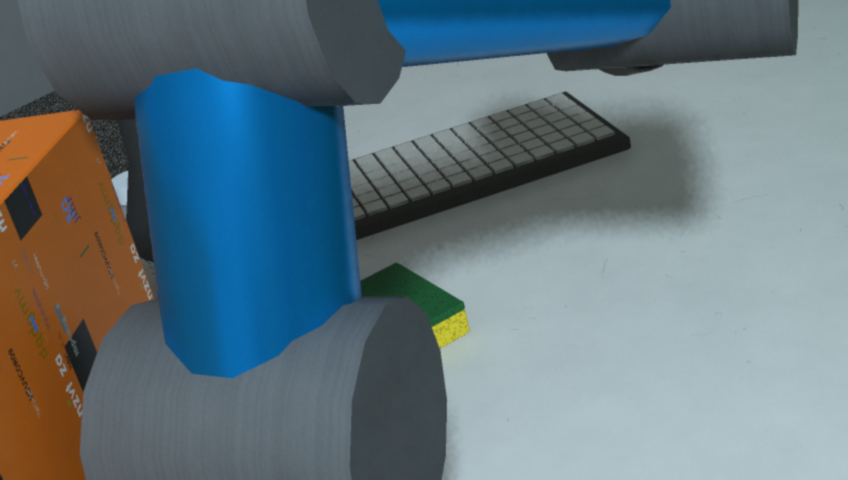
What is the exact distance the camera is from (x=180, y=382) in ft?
1.337

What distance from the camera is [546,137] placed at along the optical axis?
104.3 cm

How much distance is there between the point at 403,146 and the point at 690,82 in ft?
0.920

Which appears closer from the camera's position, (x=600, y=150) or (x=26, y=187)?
(x=26, y=187)

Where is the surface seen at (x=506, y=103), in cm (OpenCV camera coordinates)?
(8.1, -13.4, 116.9)

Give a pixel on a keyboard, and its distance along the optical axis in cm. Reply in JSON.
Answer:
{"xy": [477, 161], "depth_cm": 102.8}

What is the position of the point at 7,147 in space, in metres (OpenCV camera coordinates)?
(-0.158, -0.035, 0.452)

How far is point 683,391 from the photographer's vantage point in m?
0.728

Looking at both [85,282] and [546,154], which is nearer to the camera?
[85,282]

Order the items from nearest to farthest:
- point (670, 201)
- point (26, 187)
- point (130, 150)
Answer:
1. point (26, 187)
2. point (130, 150)
3. point (670, 201)

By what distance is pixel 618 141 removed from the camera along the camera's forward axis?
102.0cm

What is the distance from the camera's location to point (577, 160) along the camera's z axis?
39.97 inches

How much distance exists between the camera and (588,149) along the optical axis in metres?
1.015

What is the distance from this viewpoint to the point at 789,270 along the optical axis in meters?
0.820

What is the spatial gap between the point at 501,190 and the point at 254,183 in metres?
0.625

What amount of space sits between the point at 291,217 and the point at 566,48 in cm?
15.6

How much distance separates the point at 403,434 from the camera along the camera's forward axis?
424mm

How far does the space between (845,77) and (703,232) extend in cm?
28.7
